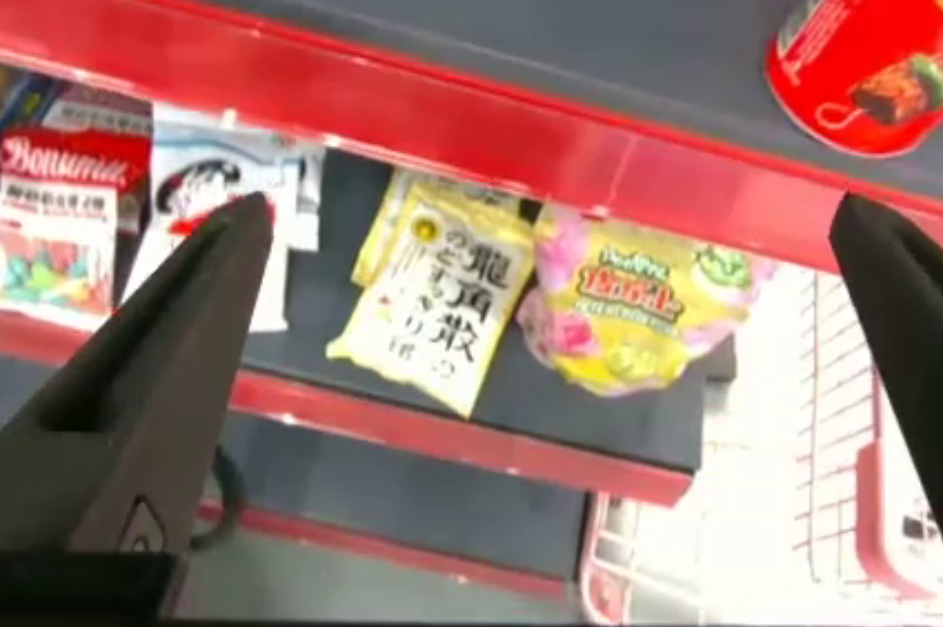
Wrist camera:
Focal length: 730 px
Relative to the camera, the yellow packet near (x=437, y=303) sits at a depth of 637 mm.
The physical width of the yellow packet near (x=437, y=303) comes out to 119 mm.
